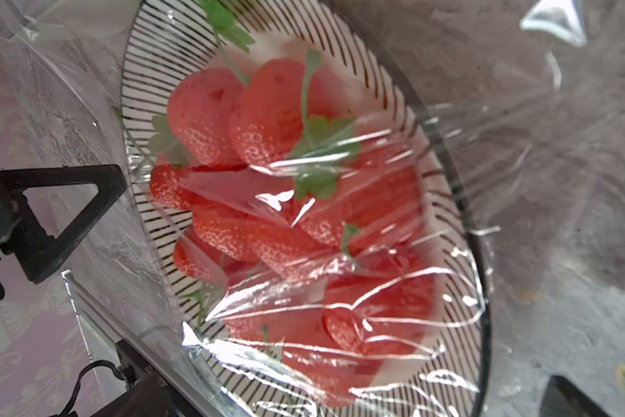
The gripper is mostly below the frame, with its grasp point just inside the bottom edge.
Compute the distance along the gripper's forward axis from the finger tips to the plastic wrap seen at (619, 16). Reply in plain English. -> Counting only the direction the gripper points, the plastic wrap seen at (619, 16) is ahead of the jaw tips by 3.9 cm.
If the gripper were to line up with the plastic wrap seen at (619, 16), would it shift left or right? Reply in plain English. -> The lateral correction needed for the plastic wrap seen at (619, 16) is to the right.
